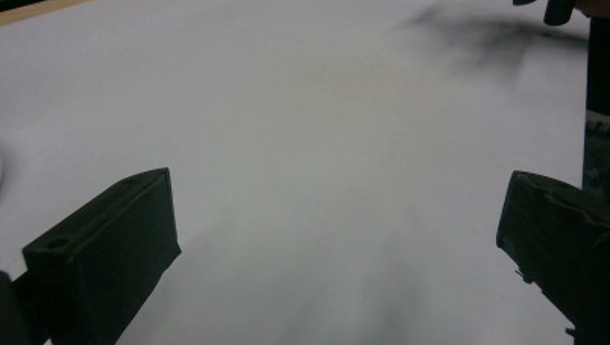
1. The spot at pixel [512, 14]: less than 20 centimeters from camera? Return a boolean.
false
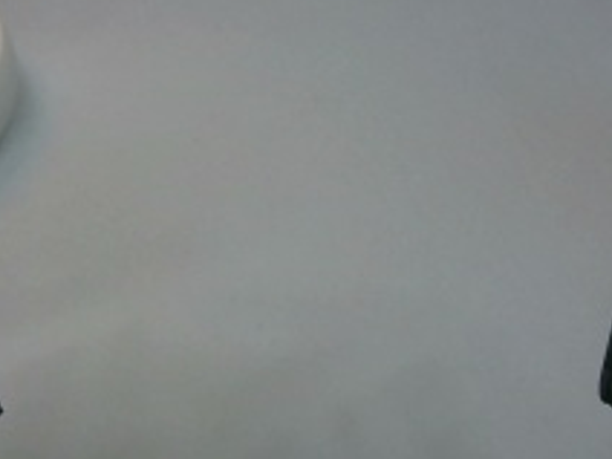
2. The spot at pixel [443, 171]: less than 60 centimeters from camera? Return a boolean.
true
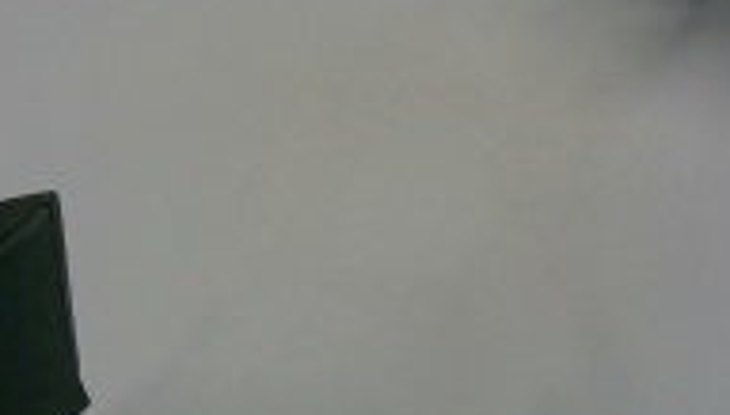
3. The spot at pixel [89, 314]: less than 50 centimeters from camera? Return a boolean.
true
